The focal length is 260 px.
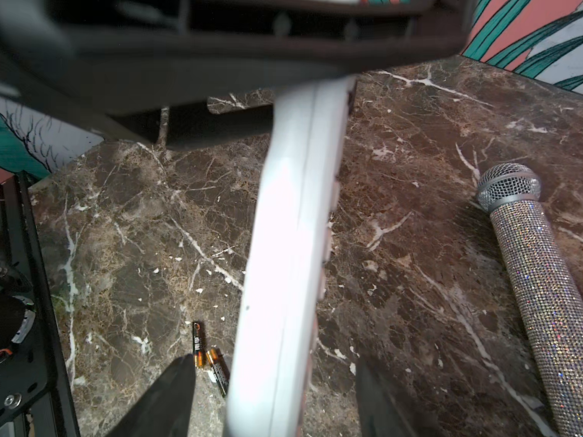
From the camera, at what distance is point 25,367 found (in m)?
0.27

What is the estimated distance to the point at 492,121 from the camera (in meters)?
0.38

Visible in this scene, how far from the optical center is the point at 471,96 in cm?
40.6

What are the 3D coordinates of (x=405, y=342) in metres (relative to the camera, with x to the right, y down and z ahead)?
(0.107, 0.110, 0.251)

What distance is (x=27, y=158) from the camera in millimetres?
461

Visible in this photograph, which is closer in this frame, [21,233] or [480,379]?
[480,379]

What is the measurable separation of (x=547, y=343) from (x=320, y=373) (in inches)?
7.17

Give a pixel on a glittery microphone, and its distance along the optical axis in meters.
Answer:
(552, 303), 0.222 meters

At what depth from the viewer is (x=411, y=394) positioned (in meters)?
0.23

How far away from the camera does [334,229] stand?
31.9cm

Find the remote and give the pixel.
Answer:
[290, 244]

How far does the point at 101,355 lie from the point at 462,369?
1.208ft

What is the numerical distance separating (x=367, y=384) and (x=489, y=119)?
427mm

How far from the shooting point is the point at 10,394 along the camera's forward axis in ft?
0.83

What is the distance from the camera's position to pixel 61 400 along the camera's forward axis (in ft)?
0.84

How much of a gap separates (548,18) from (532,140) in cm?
18.1

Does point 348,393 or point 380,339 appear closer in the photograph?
point 348,393

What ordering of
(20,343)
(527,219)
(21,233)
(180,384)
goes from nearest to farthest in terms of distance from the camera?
1. (180,384)
2. (527,219)
3. (20,343)
4. (21,233)

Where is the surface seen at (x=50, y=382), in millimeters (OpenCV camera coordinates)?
(-264, 167, 258)
